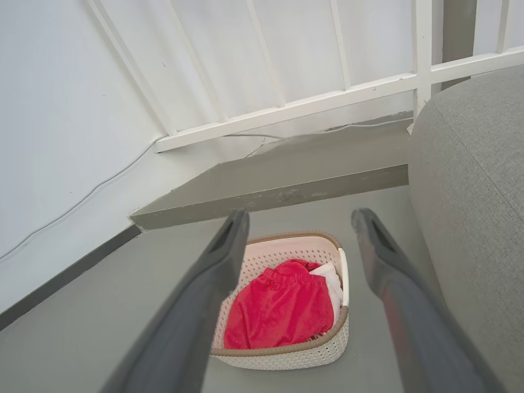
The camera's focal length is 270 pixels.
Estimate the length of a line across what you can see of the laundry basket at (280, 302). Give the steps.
Real size ≈ 23.7 cm
Edge pixels: (280, 234), (280, 369)
Apparent size = 369 - 234 = 135 px
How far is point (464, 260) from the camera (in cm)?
29.1
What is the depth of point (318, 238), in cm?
52.8
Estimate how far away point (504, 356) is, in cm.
22.1
